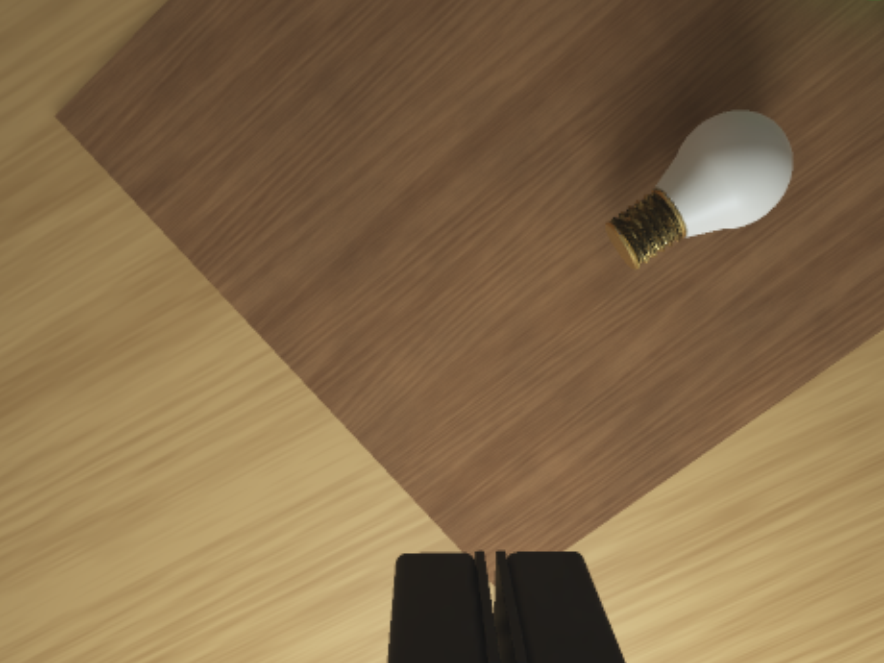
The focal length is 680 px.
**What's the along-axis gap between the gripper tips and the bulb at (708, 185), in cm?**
19.1 cm

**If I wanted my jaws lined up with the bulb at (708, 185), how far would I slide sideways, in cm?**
10.5 cm right

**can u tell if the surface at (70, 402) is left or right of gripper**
left

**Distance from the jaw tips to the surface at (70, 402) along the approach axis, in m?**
0.230 m

